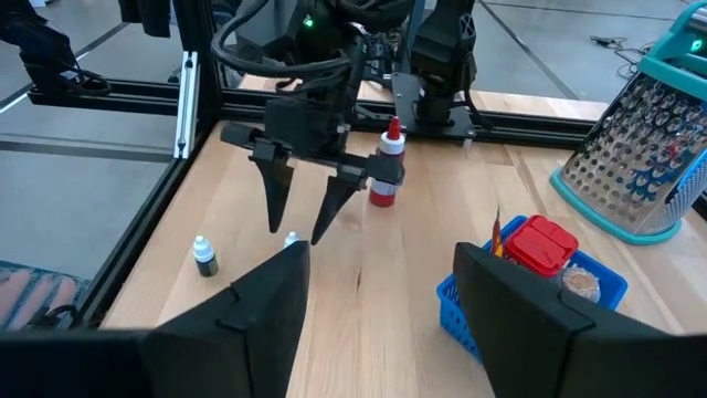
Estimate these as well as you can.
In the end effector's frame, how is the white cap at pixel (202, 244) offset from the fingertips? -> 154 millimeters to the left, 107 millimeters down and 210 millimeters forward
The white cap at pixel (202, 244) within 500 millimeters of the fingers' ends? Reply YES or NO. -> YES
